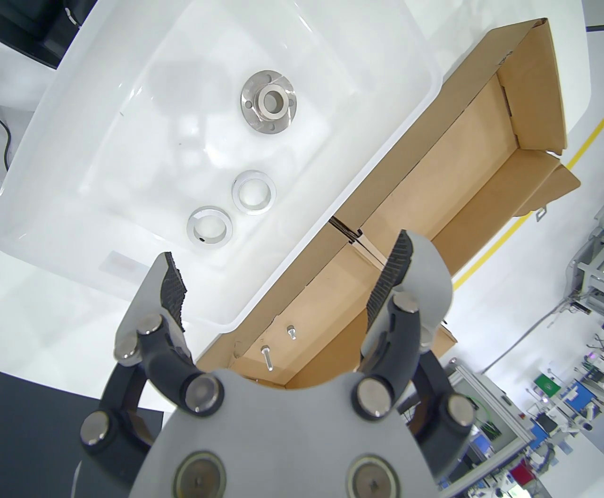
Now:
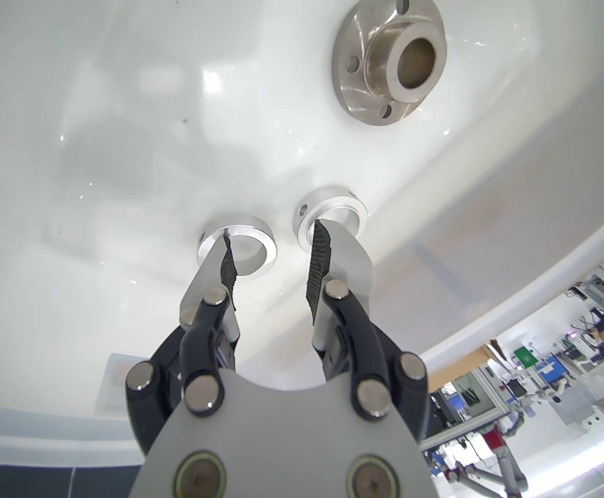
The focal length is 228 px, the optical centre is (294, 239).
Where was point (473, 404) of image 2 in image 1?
[495, 438]
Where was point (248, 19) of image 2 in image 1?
[200, 91]
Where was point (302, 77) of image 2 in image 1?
[228, 113]
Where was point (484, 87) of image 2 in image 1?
[334, 110]
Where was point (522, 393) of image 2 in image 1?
[553, 427]
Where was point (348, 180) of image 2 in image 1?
[267, 166]
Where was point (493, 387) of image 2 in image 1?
[513, 416]
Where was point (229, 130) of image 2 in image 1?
[195, 140]
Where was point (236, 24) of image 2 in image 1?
[195, 93]
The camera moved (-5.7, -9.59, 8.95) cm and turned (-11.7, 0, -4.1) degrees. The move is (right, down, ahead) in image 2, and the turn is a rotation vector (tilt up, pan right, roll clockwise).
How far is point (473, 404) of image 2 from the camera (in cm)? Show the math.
Same point in image 1: (495, 438)
Lens distortion: too large to triangulate
Depth by eye ≈ 201.1 cm
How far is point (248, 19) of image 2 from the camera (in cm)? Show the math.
Same point in image 1: (200, 91)
Lens distortion: too large to triangulate
Depth by eye ≈ 8.2 cm
